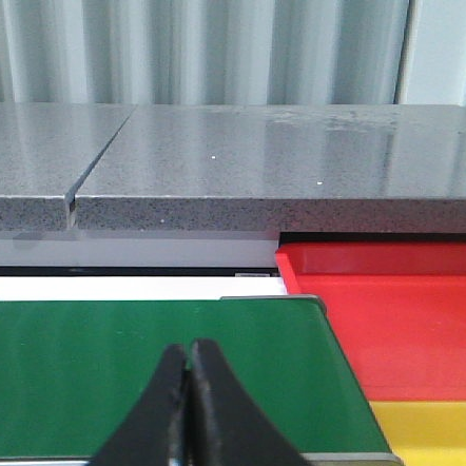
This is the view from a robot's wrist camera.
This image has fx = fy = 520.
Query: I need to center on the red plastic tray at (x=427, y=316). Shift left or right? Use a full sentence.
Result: To reach the red plastic tray at (x=427, y=316), the hand has to go right.
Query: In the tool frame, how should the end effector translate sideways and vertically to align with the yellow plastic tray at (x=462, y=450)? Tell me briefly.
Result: Move 17.4 cm to the right and 17.5 cm down.
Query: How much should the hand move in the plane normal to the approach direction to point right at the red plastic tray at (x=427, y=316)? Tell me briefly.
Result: Shift 22.1 cm to the right and 16.9 cm down.
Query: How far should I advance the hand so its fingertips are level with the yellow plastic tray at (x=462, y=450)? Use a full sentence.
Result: The forward offset of the yellow plastic tray at (x=462, y=450) from the gripper's fingertips along the approach axis is 17.3 cm.
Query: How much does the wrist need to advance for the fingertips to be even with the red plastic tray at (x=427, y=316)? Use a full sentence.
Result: Depth-wise, along the approach, the red plastic tray at (x=427, y=316) lies in front of the fingers by 33.9 cm.
